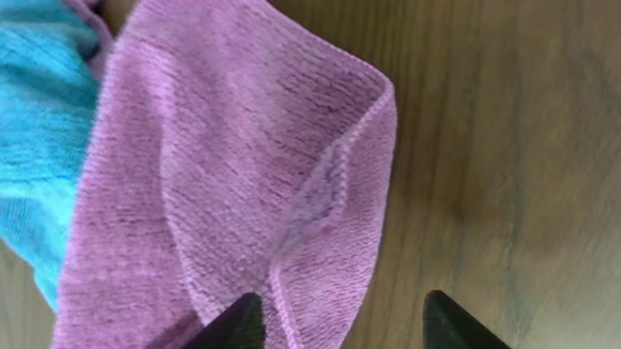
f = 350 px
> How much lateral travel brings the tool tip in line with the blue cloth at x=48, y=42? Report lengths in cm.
I'd say 14.4 centimetres to the left.
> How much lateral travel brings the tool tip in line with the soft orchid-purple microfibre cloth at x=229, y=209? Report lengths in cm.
I'd say 4.9 centimetres to the left.
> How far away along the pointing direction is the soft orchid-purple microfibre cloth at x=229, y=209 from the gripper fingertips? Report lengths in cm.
Estimated 6.6 centimetres.
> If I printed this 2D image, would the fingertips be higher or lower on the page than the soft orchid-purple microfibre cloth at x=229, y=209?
In the 2D image, the fingertips appear lower than the soft orchid-purple microfibre cloth at x=229, y=209.
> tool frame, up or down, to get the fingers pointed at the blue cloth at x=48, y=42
You'd move up.
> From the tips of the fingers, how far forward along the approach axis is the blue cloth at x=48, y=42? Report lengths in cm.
Approx. 11.1 centimetres.
